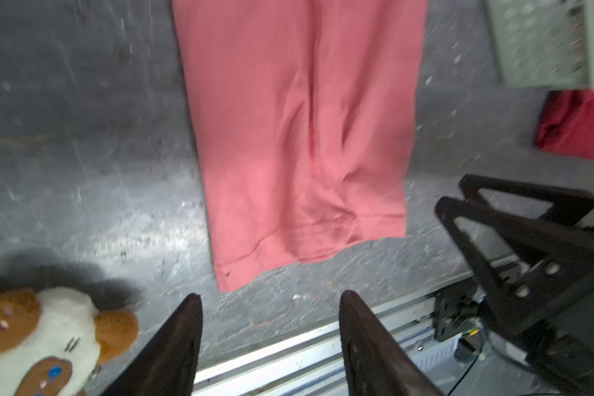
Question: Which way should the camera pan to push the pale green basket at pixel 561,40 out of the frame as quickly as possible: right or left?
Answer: left

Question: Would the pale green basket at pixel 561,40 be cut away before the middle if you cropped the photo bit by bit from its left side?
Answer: no

